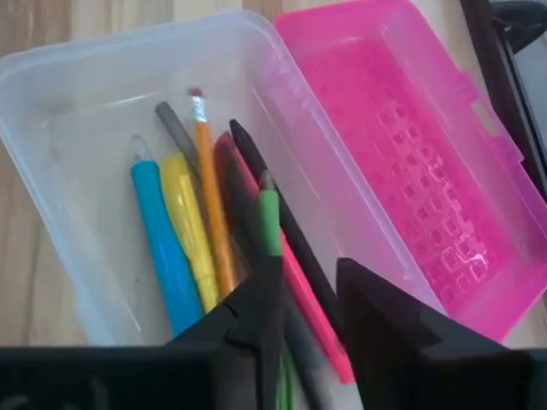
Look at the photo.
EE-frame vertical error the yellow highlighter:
6mm up.
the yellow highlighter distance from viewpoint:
171mm.
